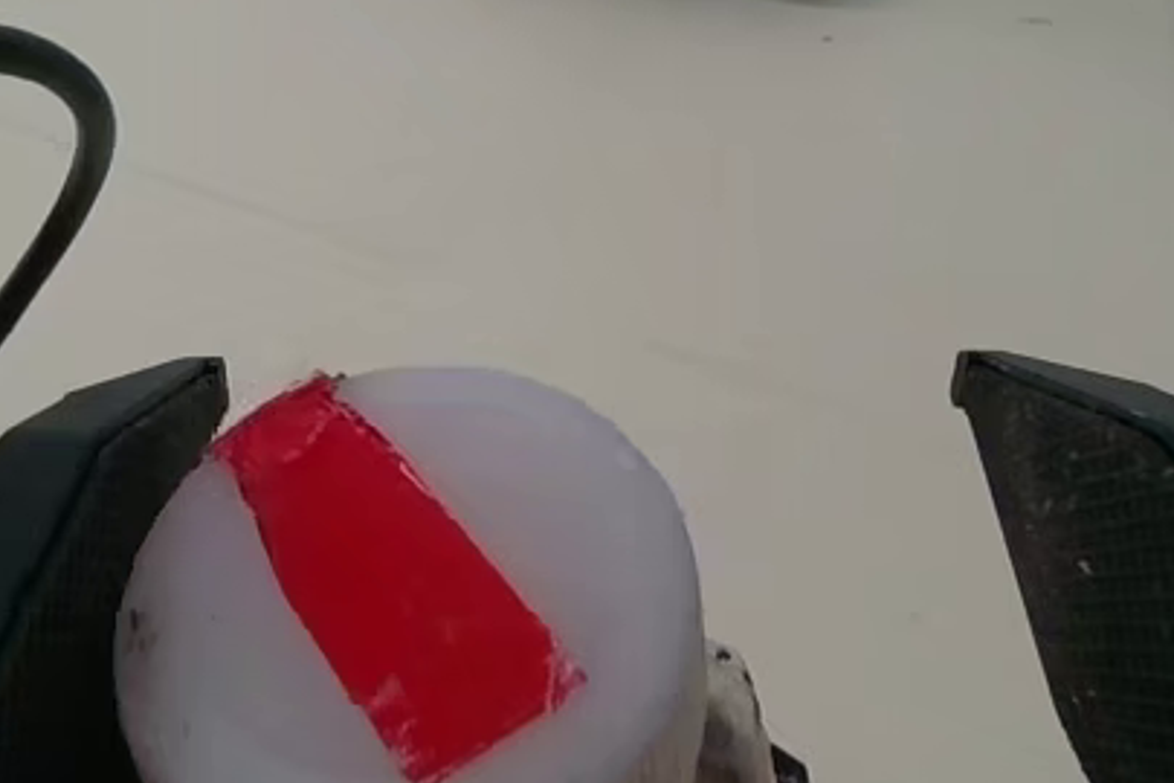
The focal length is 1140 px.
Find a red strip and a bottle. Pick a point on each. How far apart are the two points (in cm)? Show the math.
Red strip: pixel (424, 633), depth ≈ 7.2 cm
Bottle: pixel (444, 738), depth ≈ 6.8 cm
Offset in the image plane ≈ 0.5 cm
Depth offset = 7.2 - 6.8 = 0.4 cm
Total distance = √(offset in the image plane² + depth offset²) = √(0.5² + 0.4²) = 0.6 cm
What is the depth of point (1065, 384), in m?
0.087
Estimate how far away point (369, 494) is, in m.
0.078
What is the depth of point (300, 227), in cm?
44.7
